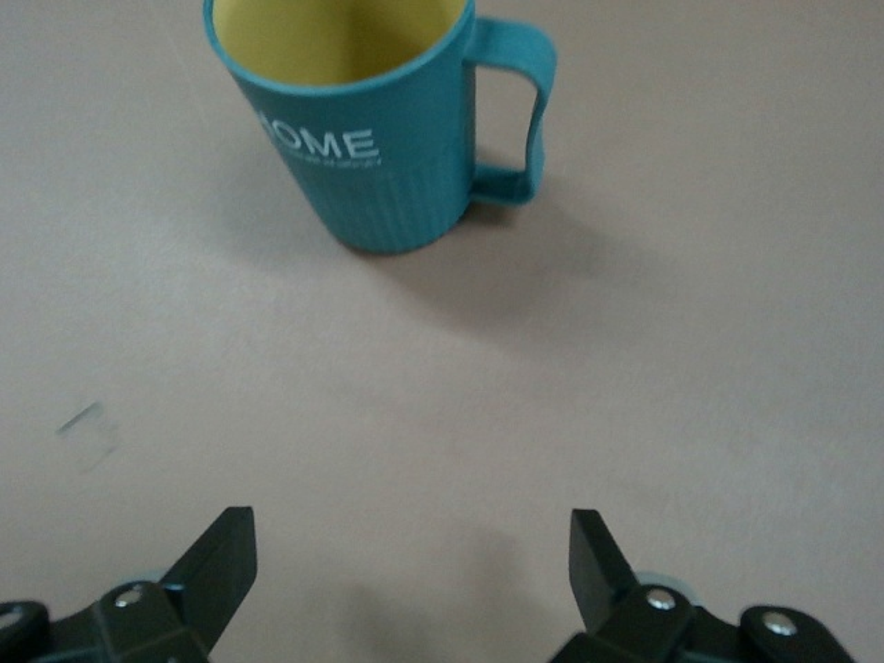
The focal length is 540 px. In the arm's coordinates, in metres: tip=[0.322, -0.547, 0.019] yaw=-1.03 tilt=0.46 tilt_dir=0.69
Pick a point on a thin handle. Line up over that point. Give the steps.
Thin handle: pixel (502, 44)
Where the gripper would land: (425, 540)
Gap right in the image ≈ 0.035 m
Gap up in the image ≈ 0.138 m
Image right, in the arm's axes = (cos(yaw), sin(yaw)) = (cos(-1.03), sin(-1.03)) = (0.515, -0.857)
Image up, in the arm's axes = (-sin(yaw), cos(yaw)) = (0.857, 0.515)
Move = gap right · image right + gap up · image up = 0.035 · (0.515, -0.857) + 0.138 · (0.857, 0.515) = (0.136, 0.041) m
Target = tip + move = (0.322, -0.547) + (0.136, 0.041) = (0.458, -0.506) m
Length of the move = √(0.136² + 0.041²) = 0.142 m
Lined up before moving (within 0.02 m)? 0.142 ≥ 0.02, so no
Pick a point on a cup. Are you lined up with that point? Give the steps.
Cup: pixel (357, 86)
Where the gripper would land: (425, 540)
Gap right in the image ≈ -0.006 m
Gap up in the image ≈ 0.114 m
Image right, in the arm's axes = (cos(yaw), sin(yaw)) = (cos(-1.03), sin(-1.03)) = (0.515, -0.857)
Image up, in the arm's axes = (-sin(yaw), cos(yaw)) = (0.857, 0.515)
Move = gap right · image right + gap up · image up = -0.006 · (0.515, -0.857) + 0.114 · (0.857, 0.515) = (0.095, 0.064) m
Target = tip + move = (0.322, -0.547) + (0.095, 0.064) = (0.417, -0.483) m
Length of the move = √(0.095² + 0.064²) = 0.115 m
Lined up (within 0.02 m)? 0.115 ≥ 0.02, so no
